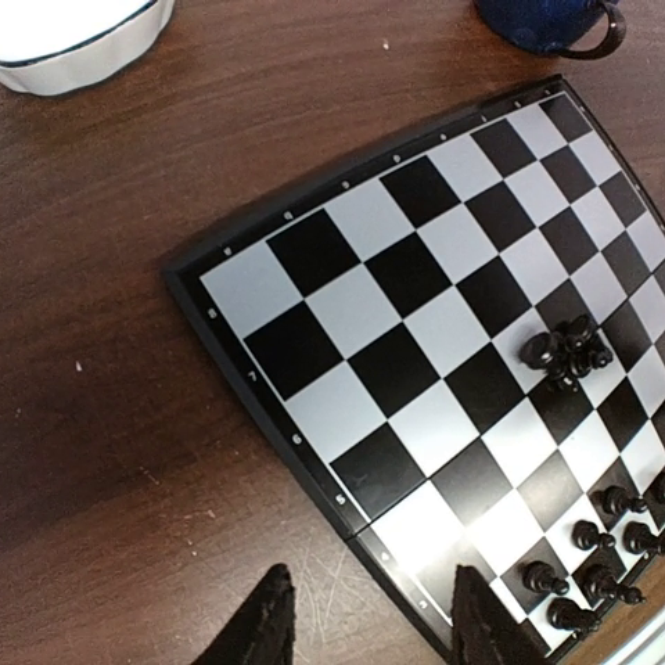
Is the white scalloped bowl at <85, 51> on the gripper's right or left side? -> left
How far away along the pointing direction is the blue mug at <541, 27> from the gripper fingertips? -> around 25.3 cm
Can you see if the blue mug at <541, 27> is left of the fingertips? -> nope
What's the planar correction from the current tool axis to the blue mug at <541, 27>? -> 11.1 cm to the right, then 17.9 cm up
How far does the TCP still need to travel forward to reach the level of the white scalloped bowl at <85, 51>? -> around 14.6 cm
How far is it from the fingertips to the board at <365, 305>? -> around 13.2 cm
